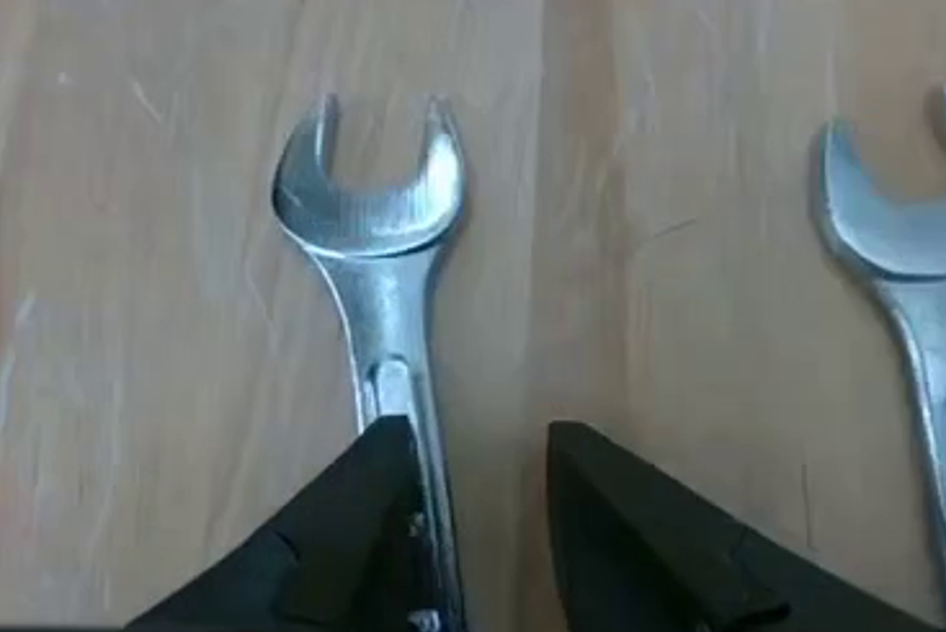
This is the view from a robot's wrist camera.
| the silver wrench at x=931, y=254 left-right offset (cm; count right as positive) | 5.4 |
